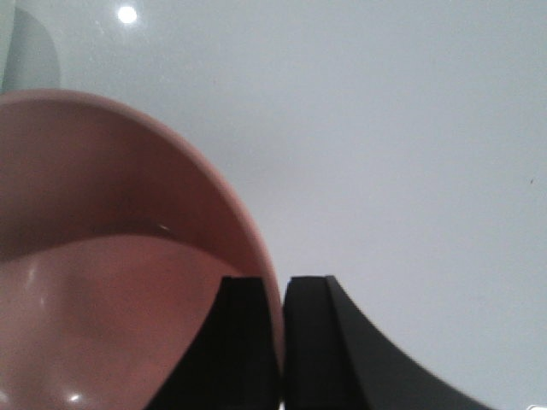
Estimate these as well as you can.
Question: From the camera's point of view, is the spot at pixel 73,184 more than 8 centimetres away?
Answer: Yep

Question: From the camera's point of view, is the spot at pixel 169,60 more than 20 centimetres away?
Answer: Yep

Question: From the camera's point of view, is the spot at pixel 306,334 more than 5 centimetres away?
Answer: Yep

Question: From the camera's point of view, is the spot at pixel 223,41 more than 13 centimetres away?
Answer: Yep

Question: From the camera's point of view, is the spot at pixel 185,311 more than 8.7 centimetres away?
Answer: Yep

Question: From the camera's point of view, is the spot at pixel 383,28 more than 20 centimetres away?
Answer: Yep

